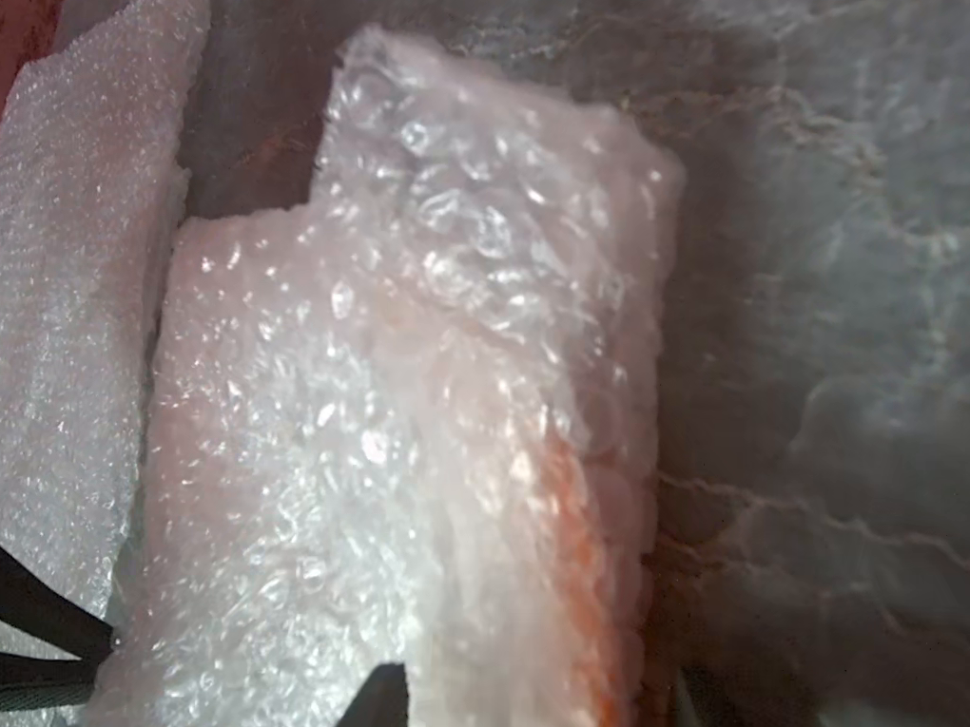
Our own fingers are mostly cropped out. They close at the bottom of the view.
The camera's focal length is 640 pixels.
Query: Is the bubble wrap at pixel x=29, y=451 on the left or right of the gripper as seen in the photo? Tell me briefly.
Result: Left, no doubt.
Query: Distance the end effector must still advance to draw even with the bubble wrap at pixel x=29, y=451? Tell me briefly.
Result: 19.3 cm more.
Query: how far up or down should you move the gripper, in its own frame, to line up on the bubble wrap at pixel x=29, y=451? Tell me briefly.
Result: Shift 9.7 cm down.
